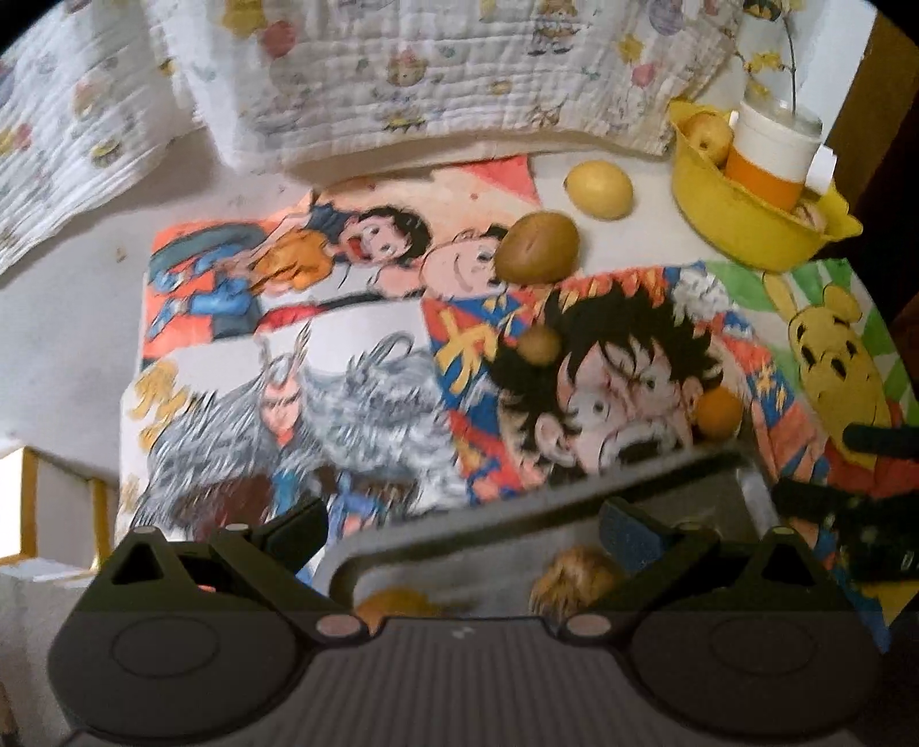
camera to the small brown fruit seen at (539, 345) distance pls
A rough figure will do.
around 28 cm

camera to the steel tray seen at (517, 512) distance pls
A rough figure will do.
around 23 cm

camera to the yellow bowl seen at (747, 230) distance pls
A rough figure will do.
around 29 cm

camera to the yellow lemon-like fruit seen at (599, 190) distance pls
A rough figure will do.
around 33 cm

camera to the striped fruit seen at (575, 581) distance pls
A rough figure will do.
around 19 cm

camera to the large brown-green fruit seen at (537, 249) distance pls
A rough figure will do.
around 29 cm

